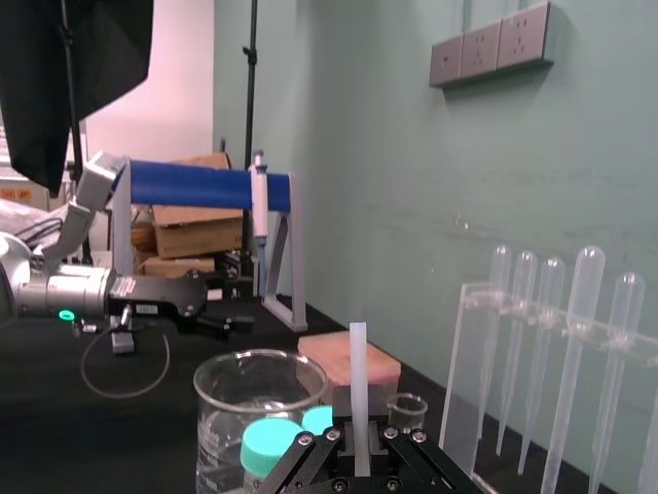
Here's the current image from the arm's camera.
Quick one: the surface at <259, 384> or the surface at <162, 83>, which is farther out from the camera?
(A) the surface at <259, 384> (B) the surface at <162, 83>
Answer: B
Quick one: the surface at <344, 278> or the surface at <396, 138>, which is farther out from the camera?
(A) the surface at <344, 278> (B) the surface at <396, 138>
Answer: A
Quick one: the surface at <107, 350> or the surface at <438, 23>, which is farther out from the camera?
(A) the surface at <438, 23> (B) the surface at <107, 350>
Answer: A
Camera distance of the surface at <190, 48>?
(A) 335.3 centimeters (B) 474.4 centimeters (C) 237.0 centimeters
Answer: C
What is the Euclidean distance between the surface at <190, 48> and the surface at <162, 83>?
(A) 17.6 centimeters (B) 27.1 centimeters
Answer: B
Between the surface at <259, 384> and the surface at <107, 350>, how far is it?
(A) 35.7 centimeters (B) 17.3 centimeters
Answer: A
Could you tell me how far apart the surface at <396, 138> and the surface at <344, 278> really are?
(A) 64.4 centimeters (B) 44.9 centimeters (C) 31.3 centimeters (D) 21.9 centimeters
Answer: B
